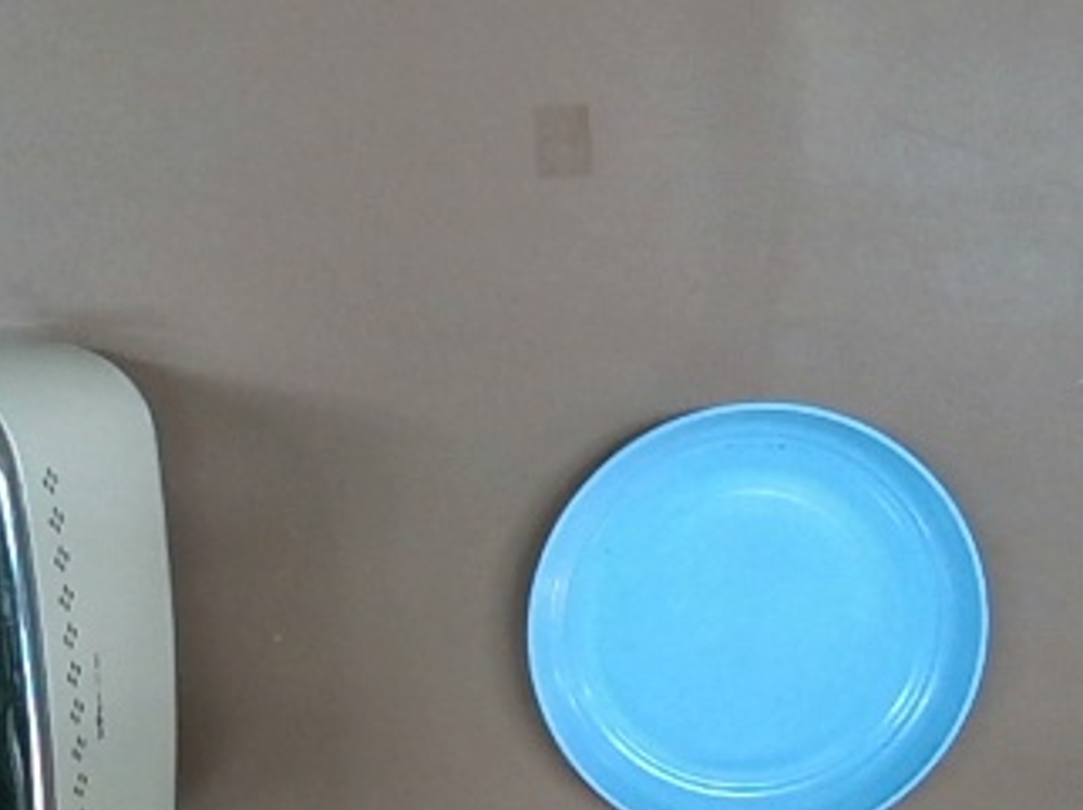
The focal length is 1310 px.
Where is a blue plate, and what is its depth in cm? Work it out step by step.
Position in the image: (761, 603)
Edge pixels: (529, 626), (987, 626)
Span in pixels = 987 - 529 = 458 px
Real span: about 19.8 cm
Distance from the camera = focal length * real span / span in pixels = 1310 * 19.8 / 458 = 56.6 cm
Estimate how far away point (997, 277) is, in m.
0.558
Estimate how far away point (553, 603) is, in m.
0.568
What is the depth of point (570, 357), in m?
0.567
